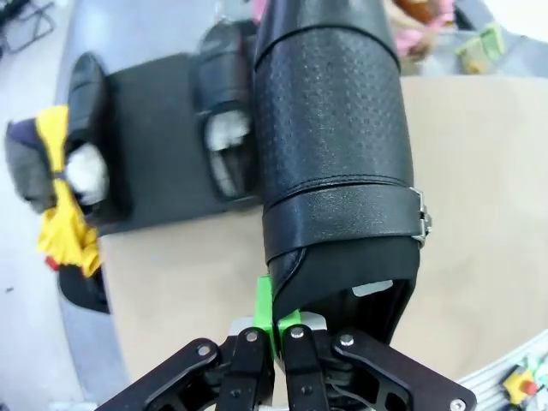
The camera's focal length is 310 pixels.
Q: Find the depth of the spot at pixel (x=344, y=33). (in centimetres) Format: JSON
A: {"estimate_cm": 12.1}
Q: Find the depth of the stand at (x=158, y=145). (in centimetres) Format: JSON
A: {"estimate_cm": 42.6}
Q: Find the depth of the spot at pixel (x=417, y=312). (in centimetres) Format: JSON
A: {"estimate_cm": 47.5}
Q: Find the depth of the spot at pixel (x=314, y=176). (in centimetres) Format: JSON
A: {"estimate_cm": 11.6}
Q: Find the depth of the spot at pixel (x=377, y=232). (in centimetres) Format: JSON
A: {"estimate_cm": 11.2}
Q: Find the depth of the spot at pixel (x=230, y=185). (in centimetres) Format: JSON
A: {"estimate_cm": 39.7}
